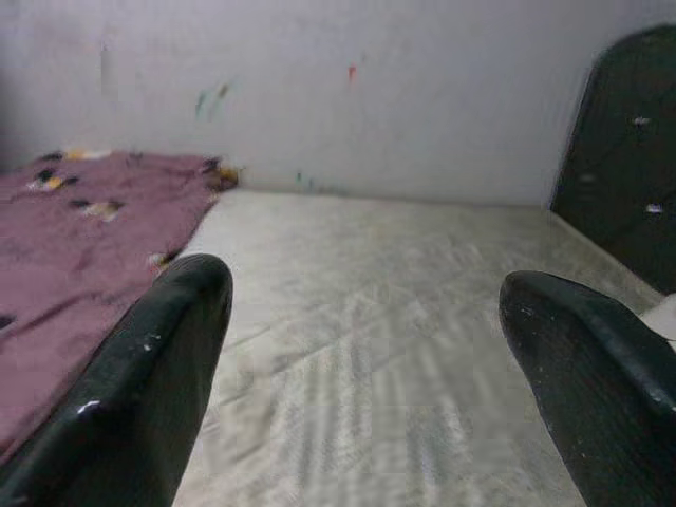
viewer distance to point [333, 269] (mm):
975
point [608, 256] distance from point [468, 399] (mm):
743
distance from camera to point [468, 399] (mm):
648
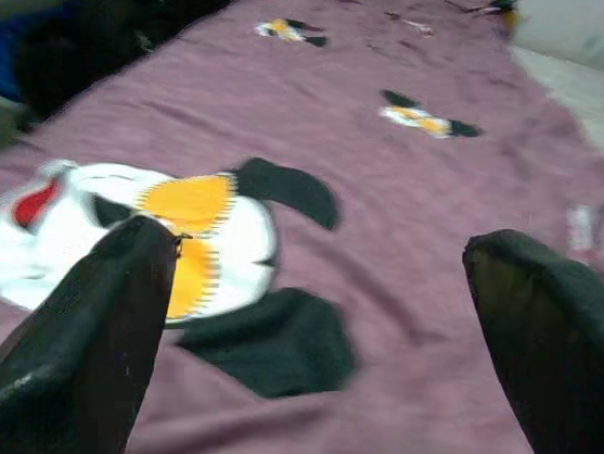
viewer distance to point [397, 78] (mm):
695
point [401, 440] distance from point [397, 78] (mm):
632
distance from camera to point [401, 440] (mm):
153
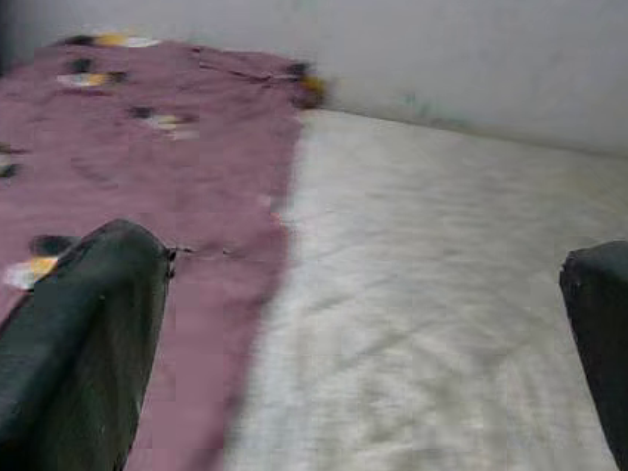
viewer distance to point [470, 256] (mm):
939
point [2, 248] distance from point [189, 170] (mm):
326
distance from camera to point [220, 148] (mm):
1091
